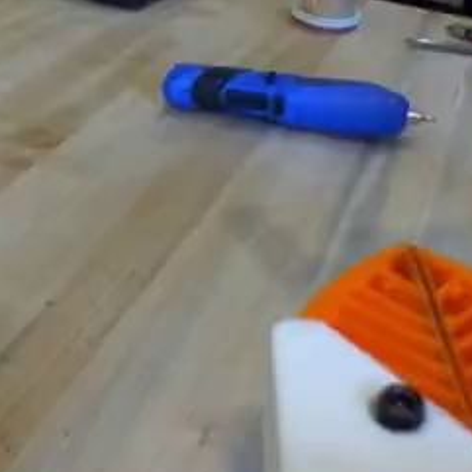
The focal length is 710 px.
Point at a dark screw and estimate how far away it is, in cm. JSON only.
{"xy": [398, 402], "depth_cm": 11.3}
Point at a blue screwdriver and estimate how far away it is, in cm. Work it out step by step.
Location: (347, 108)
Opposite edges: (162, 89), (427, 116)
Apparent size = sqrt((427 - 162)**2 + (116 - 89)**2) = 266 px
Actual size ~ 23.3 cm
Distance = focal length * actual size / apparent size = 710 * 23.3 / 266 = 62.2 cm
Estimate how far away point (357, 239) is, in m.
0.49
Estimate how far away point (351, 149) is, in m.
0.59
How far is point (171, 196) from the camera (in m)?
0.51
